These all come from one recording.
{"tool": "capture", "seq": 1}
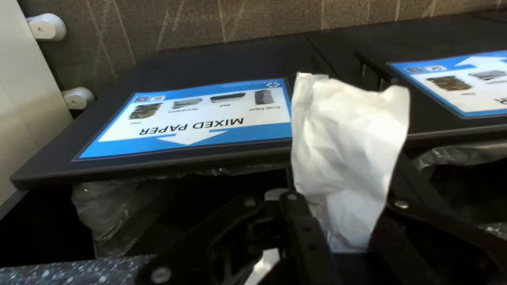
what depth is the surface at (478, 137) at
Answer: 333 millimetres
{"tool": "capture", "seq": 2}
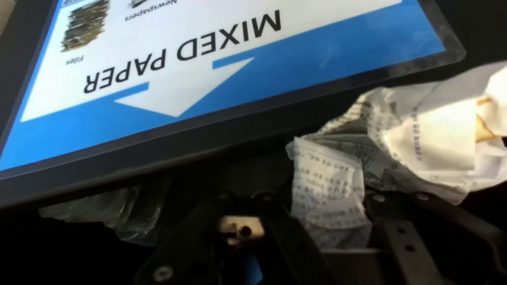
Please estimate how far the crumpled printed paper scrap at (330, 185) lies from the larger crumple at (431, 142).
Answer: 40 millimetres
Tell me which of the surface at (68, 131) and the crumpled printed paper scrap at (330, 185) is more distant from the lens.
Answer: the surface at (68, 131)
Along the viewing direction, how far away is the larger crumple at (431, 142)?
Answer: 107 millimetres
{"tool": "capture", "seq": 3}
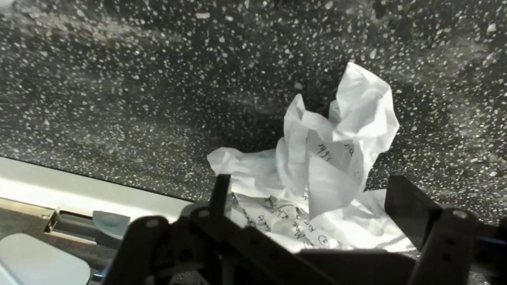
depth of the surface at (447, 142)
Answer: 191 millimetres
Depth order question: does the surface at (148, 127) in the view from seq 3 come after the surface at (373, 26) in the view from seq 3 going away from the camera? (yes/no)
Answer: yes
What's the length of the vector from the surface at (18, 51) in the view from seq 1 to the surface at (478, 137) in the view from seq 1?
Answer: 1123 millimetres
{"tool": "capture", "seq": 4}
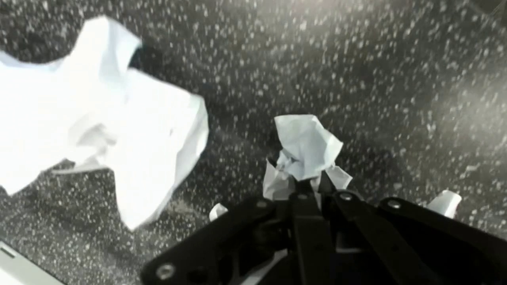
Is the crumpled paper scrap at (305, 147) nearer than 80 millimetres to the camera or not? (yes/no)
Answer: no
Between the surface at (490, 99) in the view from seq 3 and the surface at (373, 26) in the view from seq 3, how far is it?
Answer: 85 millimetres
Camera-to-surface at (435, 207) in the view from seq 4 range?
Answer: 154 millimetres
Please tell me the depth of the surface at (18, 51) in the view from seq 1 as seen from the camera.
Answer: 860 millimetres
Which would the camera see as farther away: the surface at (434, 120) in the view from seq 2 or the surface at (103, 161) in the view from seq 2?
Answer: the surface at (103, 161) in the view from seq 2
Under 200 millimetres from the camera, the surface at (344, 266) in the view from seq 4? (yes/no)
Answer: yes
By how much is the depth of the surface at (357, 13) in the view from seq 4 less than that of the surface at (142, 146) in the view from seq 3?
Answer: 65 millimetres
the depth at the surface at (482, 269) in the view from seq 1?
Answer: 95 millimetres
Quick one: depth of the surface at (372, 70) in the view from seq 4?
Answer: 160 millimetres
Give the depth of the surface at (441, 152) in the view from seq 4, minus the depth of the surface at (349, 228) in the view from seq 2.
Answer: 59 millimetres
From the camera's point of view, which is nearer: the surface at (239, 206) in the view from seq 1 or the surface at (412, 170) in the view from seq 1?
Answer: the surface at (239, 206) in the view from seq 1
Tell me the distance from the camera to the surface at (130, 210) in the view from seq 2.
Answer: 321 millimetres
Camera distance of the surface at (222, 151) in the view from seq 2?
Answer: 154 millimetres
